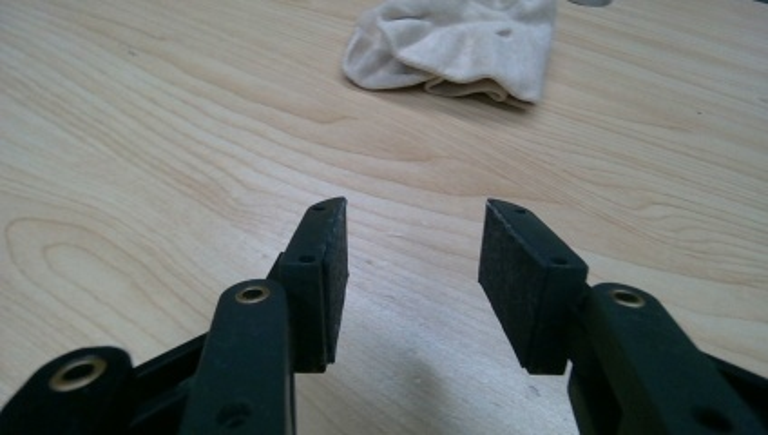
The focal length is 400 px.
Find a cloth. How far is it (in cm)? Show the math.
Position in the image: (459, 46)
Edge pixels: (346, 51), (547, 51)
Apparent size = 547 - 346 = 201 px
Real size ~ 11.3 cm
Distance from the camera = focal length * real size / apparent size = 400 * 11.3 / 201 = 22.5 cm
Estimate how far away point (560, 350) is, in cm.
7.7
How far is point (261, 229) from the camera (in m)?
0.158
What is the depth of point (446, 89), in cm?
22.0
